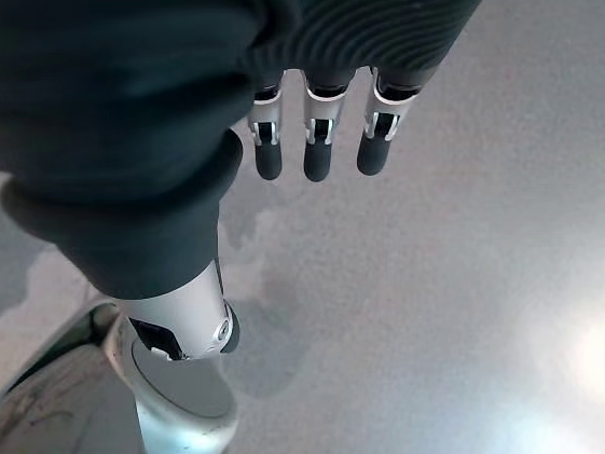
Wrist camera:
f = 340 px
**Question:** The spot at pixel 514,426 is less than 30 centimeters from camera, true?
**Answer:** nope

**Question:** How far from the camera would you say the spot at pixel 499,52 is, in cm?
**Answer:** about 56.8 centimeters

**Question:** Guess how far the spot at pixel 193,122 is from the lens. Report lengths in cm.
**Answer:** about 6.5 centimeters

